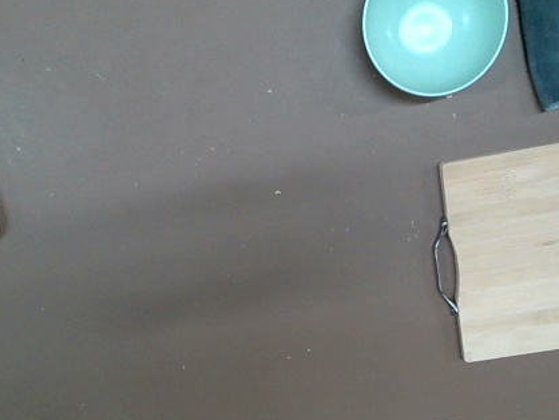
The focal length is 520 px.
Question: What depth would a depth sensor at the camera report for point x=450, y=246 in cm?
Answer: 56.7 centimeters

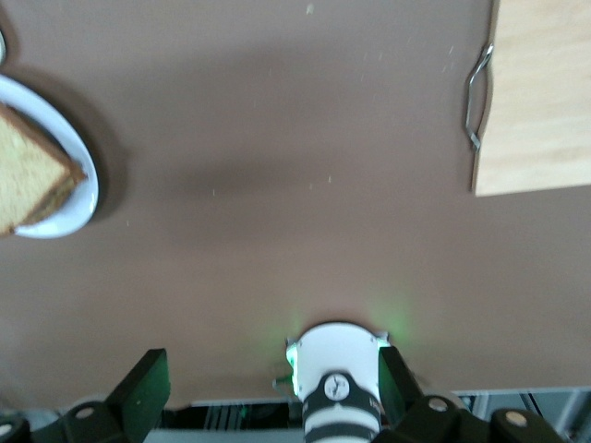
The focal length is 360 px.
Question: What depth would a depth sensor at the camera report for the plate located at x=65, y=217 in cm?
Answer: 48.4 centimeters

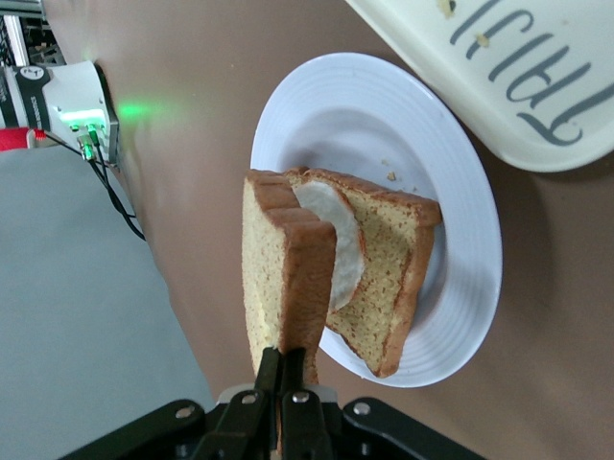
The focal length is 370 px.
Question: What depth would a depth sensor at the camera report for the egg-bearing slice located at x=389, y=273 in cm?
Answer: 21.5 centimeters

